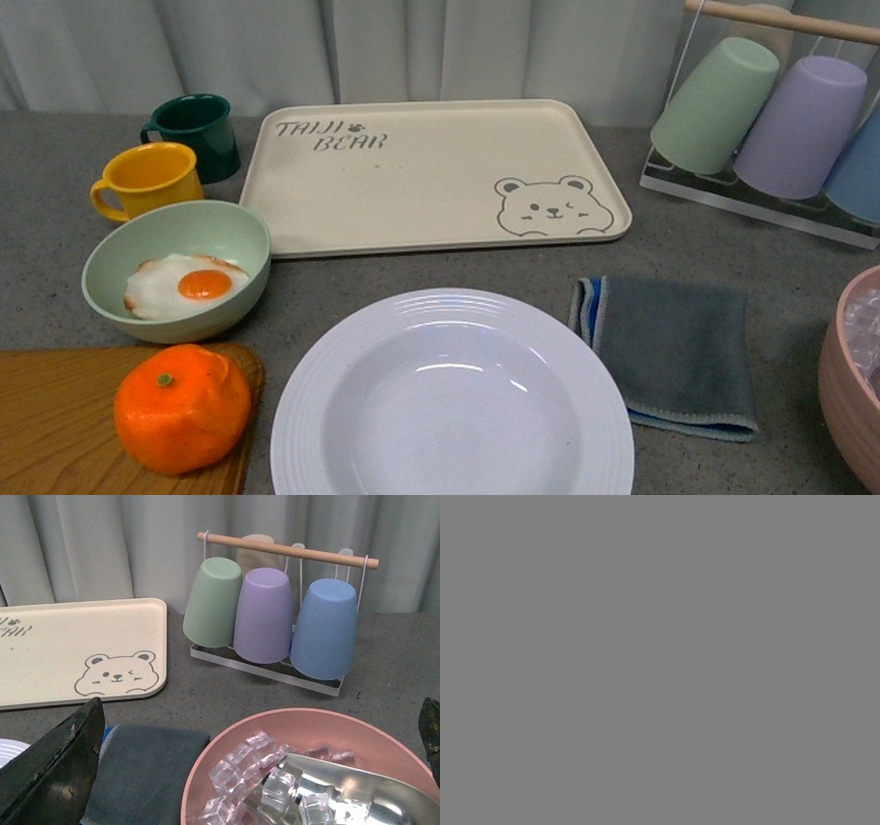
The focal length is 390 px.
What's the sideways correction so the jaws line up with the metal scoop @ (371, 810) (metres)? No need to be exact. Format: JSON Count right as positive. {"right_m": 0.10}
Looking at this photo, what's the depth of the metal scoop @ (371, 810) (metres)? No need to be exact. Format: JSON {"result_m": 0.29}
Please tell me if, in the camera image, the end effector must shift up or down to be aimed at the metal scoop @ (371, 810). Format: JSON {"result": "down"}
